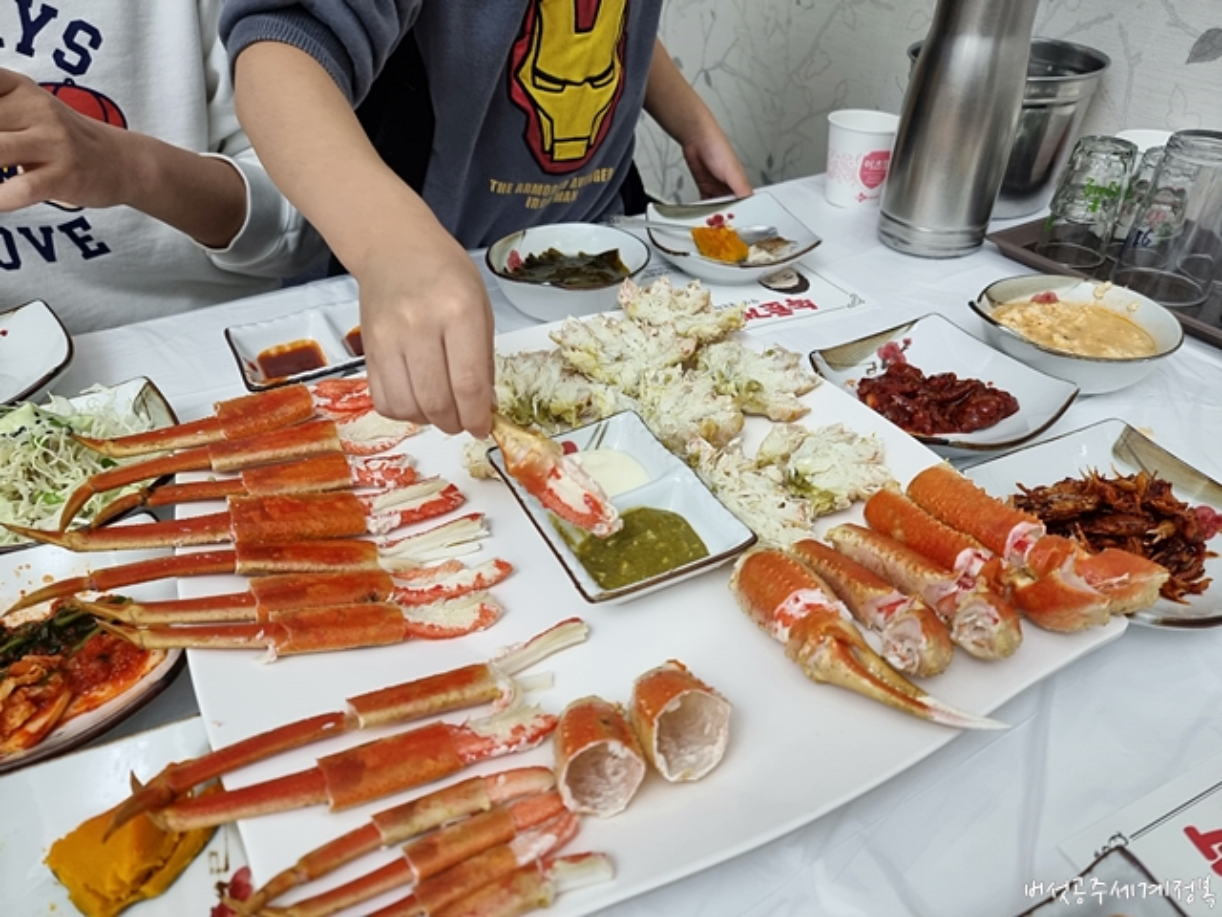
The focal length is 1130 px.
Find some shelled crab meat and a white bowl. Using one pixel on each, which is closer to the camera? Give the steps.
Shelled crab meat: at (367, 713), depth ≈ 41.4 cm
White bowl: at (1070, 362), depth ≈ 61.0 cm
Compare the depths: 41.4 < 61.0
Closer to the camera: shelled crab meat
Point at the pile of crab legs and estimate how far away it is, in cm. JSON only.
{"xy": [930, 591], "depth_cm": 46.6}
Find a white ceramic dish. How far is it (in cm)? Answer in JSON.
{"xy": [652, 493], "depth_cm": 51.8}
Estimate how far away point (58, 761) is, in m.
0.412
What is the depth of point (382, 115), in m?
0.719
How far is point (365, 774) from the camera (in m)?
0.397
